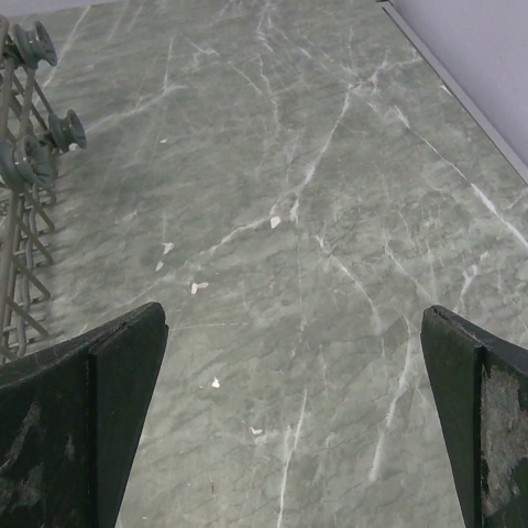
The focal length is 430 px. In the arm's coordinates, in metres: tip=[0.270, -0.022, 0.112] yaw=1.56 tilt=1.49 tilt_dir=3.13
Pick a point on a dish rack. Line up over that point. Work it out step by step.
Dish rack: at (7, 145)
Spot straight below the gripper: (308, 404)
Offset right in the picture ≈ -0.165 m
Offset up in the picture ≈ 0.117 m
Picture right, in the arm's axes = (cos(yaw), sin(yaw)) = (cos(1.56), sin(1.56)) = (0.011, 1.000)
Picture up, in the arm's axes = (-sin(yaw), cos(yaw)) = (-1.000, 0.011)
Move = offset right × picture right + offset up × picture up = -0.165 × (0.011, 1.000) + 0.117 × (-1.000, 0.011) = (-0.119, -0.164) m
Goal = tip + move = (0.270, -0.022) + (-0.119, -0.164) = (0.151, -0.186) m
Length of the move = √((-0.119)² + (-0.164)²) = 0.203 m
Already lined up (within 0.02 m)? 0.203 ≥ 0.02, so no
